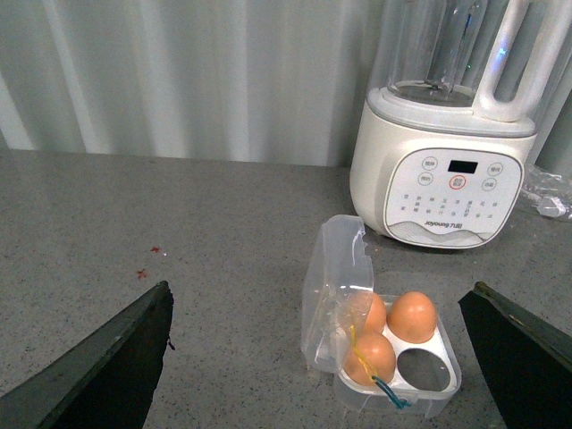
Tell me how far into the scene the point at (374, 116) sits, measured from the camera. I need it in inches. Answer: roughly 17.3 in
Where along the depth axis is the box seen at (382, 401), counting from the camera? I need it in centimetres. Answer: roughly 28.3 cm
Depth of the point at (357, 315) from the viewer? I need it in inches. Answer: roughly 9.3 in
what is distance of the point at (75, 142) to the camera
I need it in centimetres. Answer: roughly 71.8 cm
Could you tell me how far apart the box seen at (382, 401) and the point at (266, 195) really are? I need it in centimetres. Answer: roughly 38.3 cm
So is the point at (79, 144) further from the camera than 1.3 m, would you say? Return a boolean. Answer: false
